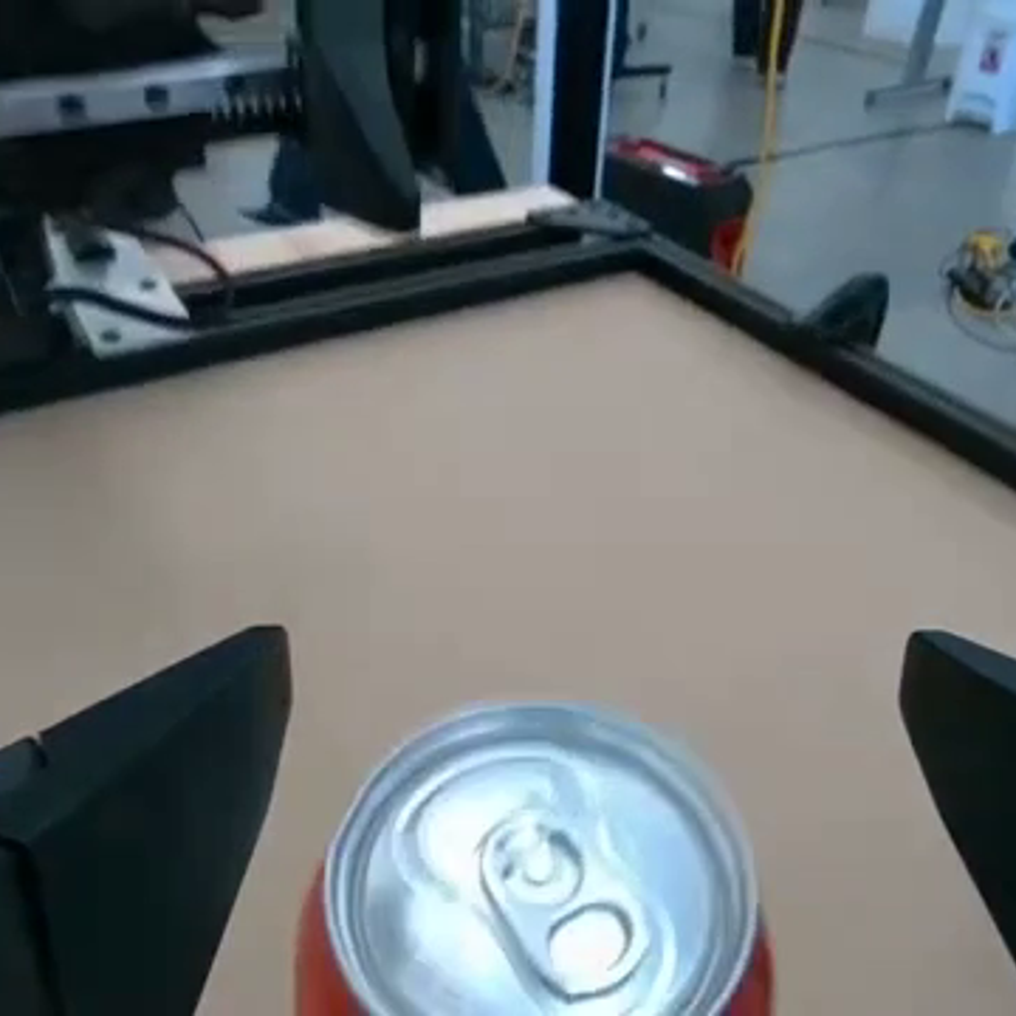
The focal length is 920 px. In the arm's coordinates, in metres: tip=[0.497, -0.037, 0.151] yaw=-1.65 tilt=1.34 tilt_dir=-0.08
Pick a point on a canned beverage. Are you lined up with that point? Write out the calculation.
Canned beverage: at (534, 887)
Going straight down, the gripper lands at: (603, 758)
Error right in the picture ≈ -0.009 m
Error up in the picture ≈ -0.016 m
Picture right, in the arm's axes = (cos(yaw), sin(yaw)) = (cos(-1.65), sin(-1.65)) = (-0.079, -0.997)
Picture up, in the arm's axes = (-sin(yaw), cos(yaw)) = (0.997, -0.079)
Move = error right × picture right + error up × picture up = -0.009 × (-0.079, -0.997) + (-0.016) × (0.997, -0.079) = (-0.015, 0.010) m
Goal = tip + move = (0.497, -0.037) + (-0.015, 0.010) = (0.482, -0.027) m
Length of the move = √((-0.015)² + 0.010²) = 0.018 m
Lined up (within 0.02 m)? 0.018 < 0.02, so yes
